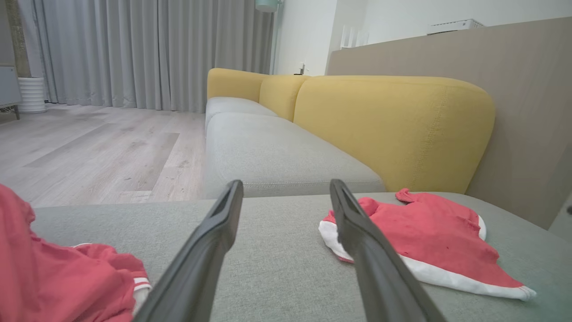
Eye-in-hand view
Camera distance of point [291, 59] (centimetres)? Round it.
255 cm

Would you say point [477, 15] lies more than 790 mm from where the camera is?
Yep

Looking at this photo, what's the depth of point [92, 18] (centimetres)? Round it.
258 cm

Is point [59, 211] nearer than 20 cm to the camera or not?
Nope

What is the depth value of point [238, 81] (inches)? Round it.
102 in

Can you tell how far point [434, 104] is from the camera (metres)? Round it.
0.64 m

